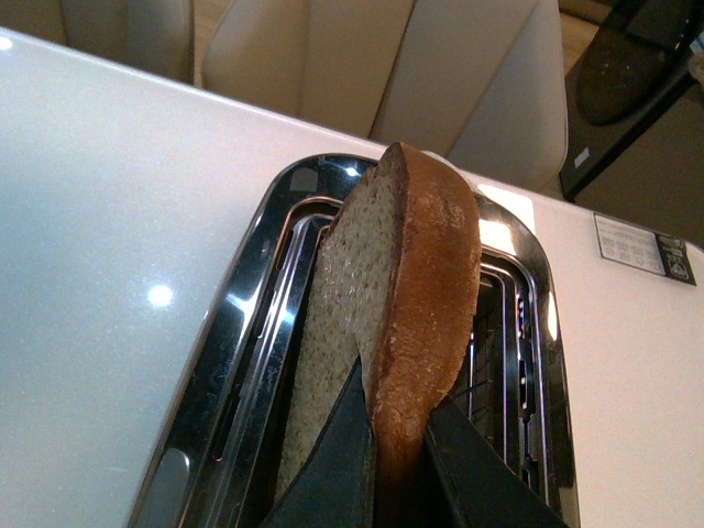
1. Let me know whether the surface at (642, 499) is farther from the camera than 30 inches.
nope
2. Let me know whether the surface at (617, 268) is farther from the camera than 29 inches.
nope
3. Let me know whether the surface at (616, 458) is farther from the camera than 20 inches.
nope
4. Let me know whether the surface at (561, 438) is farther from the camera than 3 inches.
yep
